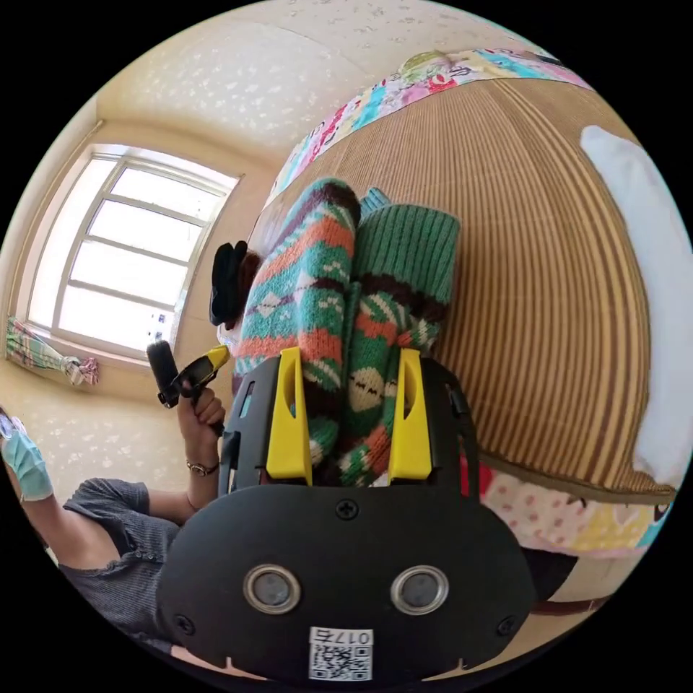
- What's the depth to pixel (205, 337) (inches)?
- I'd say 62.0in.
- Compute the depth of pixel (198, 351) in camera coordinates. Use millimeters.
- 1548mm or so.
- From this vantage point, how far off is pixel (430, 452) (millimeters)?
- Close to 65mm.
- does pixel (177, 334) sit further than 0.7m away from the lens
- yes
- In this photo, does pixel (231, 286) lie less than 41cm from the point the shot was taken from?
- no
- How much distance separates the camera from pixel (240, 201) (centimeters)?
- About 147.8cm from the camera.
